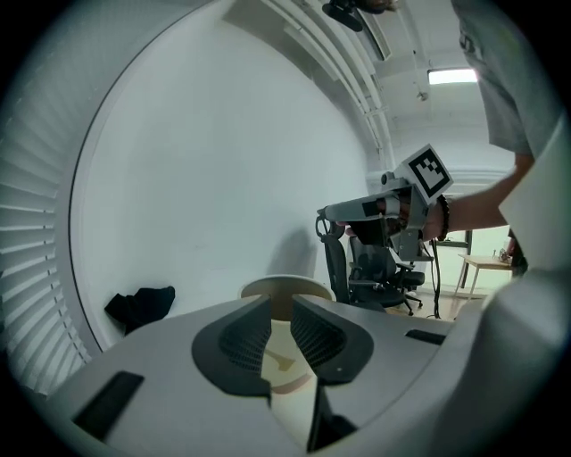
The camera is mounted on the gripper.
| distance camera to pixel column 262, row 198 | 0.698 metres |
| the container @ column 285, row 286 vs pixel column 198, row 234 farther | pixel column 198, row 234 |
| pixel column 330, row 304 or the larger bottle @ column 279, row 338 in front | not in view |
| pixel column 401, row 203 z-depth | 0.142 metres |
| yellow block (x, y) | not in this picture |
